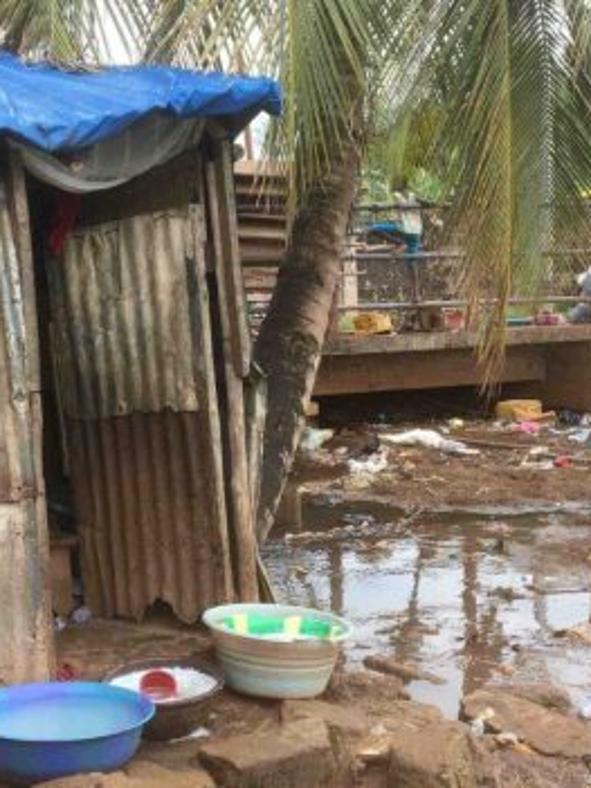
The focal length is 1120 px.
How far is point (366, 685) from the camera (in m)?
5.051
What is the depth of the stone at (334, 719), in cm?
444.9
